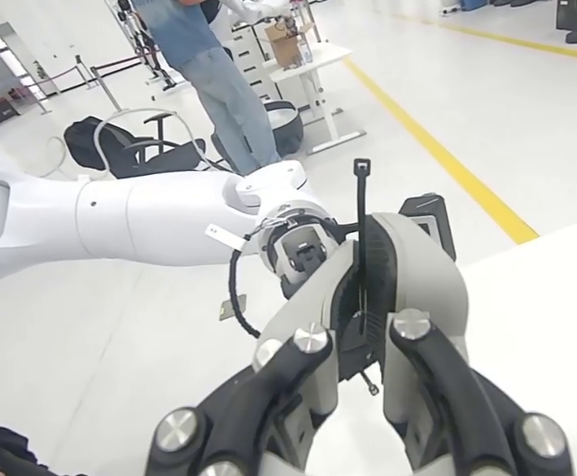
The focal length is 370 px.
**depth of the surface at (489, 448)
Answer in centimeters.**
6 cm.

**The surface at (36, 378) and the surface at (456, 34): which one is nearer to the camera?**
The surface at (36, 378).

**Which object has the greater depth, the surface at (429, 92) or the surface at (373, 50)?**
The surface at (373, 50).

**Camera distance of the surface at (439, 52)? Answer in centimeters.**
359 cm.

